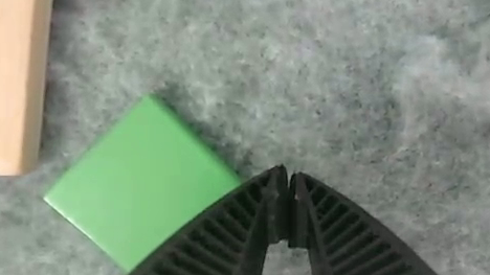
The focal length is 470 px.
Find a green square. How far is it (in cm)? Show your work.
Location: (138, 183)
Edge pixels: (89, 238), (196, 136)
Apparent size = √((196 - 89)² + (238 - 136)²) = 148 px
True size ≈ 3.4 cm
Distance from the camera = focal length · true size / apparent size = 470 · 3.4 / 148 = 10.8 cm
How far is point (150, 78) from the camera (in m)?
0.124
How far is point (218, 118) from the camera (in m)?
0.127
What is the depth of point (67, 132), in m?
0.123
